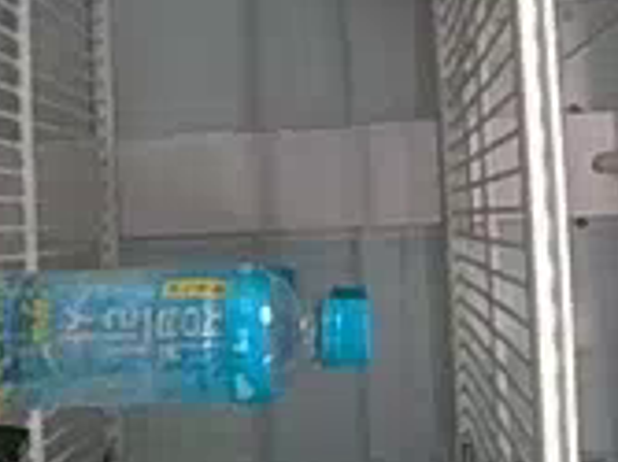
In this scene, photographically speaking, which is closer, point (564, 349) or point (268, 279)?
point (564, 349)

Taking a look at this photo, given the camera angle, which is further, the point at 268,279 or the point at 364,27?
the point at 364,27

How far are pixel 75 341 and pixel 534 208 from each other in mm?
206

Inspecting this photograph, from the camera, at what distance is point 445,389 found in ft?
2.225

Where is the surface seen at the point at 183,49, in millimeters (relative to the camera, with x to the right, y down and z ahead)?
(-106, -154, 674)

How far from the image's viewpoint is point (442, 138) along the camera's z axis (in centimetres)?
64.2

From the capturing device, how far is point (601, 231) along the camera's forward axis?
648 mm

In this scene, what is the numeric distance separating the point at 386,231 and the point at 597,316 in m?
0.184

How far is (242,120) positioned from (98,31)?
0.142m

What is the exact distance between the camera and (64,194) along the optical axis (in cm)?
64.4

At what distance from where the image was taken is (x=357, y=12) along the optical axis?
663mm

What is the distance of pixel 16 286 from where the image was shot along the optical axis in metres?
0.378

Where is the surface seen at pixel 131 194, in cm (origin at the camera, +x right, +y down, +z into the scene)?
(-14.7, -3.2, 66.7)

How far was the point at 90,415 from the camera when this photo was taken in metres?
0.676

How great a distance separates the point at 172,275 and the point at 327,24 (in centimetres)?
35.7

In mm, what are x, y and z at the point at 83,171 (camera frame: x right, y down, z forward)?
(-183, -49, 653)

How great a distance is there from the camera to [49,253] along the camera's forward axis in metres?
0.636

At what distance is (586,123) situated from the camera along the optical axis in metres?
0.637

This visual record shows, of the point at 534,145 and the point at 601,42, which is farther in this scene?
the point at 601,42

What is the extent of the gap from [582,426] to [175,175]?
39.2 cm

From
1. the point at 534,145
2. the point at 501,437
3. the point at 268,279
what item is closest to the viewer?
the point at 534,145

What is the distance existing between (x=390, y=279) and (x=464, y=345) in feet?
0.267

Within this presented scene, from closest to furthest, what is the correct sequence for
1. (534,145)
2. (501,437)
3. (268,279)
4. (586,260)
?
(534,145)
(268,279)
(501,437)
(586,260)
